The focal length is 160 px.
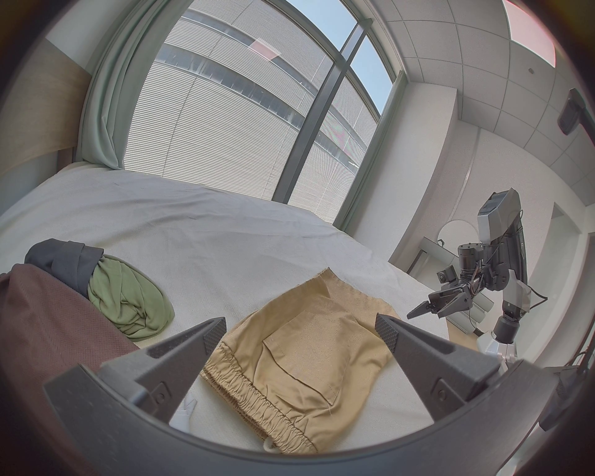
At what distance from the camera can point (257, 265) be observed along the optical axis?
1.328ft

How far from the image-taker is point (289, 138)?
4.373 feet

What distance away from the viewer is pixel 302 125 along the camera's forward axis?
52.71 inches

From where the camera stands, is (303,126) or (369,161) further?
(369,161)

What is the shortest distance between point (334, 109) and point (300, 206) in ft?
3.643

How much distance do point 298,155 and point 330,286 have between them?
1.305 meters

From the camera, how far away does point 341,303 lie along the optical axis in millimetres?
392

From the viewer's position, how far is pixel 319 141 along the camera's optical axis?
4.785 ft

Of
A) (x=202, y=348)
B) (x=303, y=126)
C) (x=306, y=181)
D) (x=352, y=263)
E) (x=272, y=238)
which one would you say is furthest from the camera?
(x=306, y=181)

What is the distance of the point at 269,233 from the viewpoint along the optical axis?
648 millimetres

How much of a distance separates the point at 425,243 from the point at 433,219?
49.9 centimetres

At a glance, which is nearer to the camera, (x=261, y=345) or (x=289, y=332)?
(x=261, y=345)

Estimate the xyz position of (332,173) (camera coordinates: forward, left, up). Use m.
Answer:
(1.784, -0.407, 0.754)

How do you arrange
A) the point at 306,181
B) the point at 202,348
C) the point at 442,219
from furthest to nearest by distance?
the point at 442,219 > the point at 306,181 > the point at 202,348

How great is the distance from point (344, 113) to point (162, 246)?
1993mm

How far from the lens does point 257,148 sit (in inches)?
46.94

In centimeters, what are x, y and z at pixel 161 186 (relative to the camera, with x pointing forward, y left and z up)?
(59.1, 63.4, 24.1)

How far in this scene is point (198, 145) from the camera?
34.18 inches

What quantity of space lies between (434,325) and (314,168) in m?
1.597

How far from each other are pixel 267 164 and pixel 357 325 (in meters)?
1.385

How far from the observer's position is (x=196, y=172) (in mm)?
955

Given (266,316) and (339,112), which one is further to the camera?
(339,112)

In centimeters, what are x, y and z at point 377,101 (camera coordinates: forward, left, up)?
(165.5, -111.6, 190.1)
